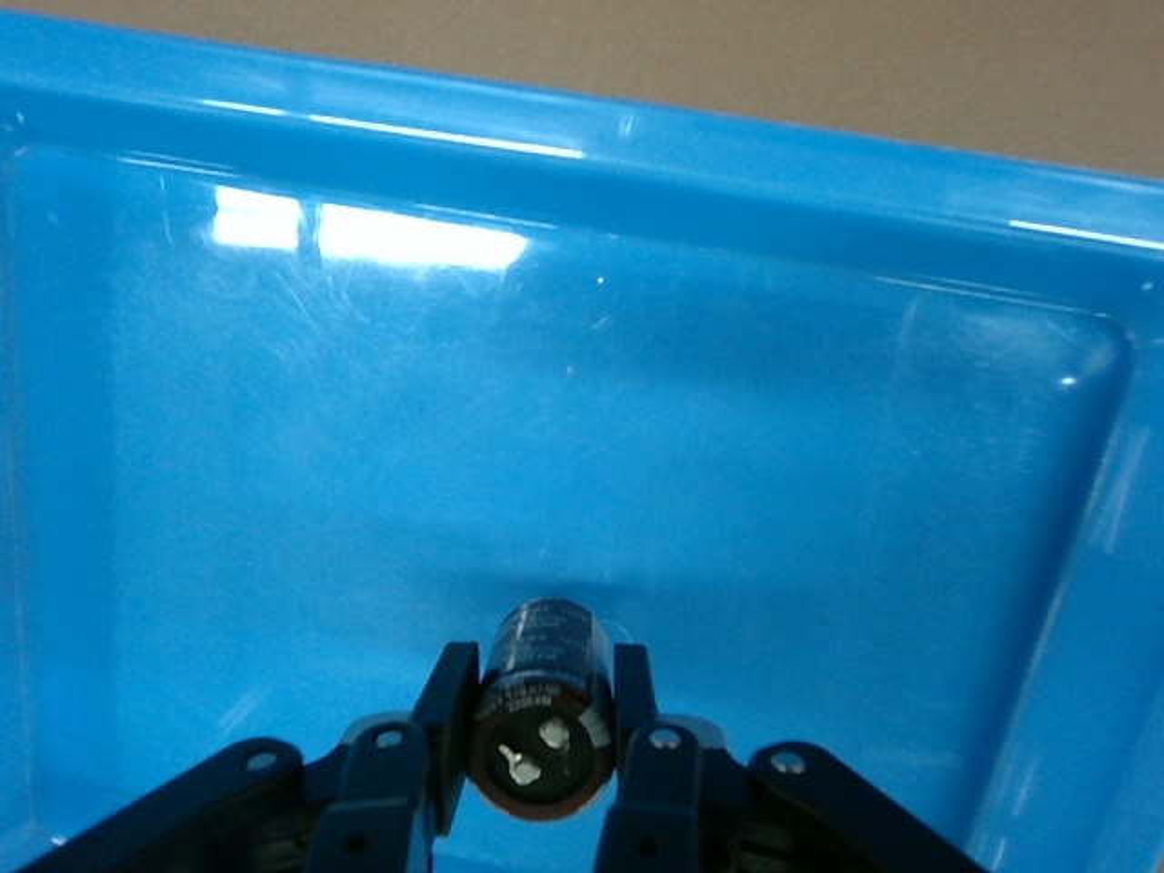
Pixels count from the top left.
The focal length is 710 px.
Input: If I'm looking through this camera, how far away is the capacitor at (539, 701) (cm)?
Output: 13.0
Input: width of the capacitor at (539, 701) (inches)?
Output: 1.0
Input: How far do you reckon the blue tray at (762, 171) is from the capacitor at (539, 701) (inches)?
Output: 4.3
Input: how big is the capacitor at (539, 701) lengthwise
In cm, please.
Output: 4.8
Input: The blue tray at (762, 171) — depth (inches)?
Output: 5.4
